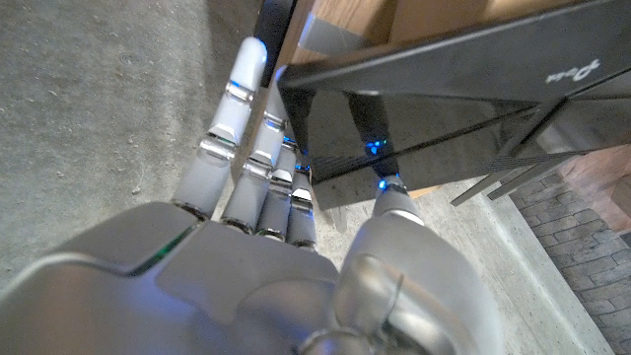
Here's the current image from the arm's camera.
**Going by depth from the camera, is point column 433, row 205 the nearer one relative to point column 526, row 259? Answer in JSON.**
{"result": true}

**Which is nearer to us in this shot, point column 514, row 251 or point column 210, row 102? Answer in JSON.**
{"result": "point column 210, row 102"}

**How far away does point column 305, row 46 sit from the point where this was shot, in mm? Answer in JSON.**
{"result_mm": 148}

